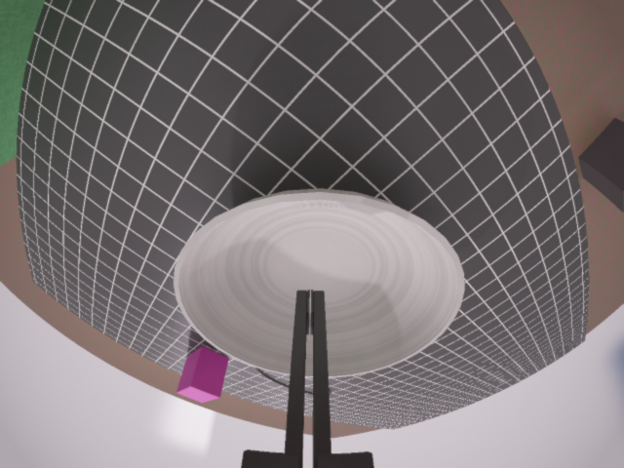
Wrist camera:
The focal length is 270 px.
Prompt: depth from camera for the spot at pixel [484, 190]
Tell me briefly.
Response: 13.5 centimeters or so.

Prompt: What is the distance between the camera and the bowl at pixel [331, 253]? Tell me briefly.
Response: It's about 16.3 centimeters away.

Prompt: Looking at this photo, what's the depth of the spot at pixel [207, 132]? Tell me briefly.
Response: Depth: 12.2 centimeters.

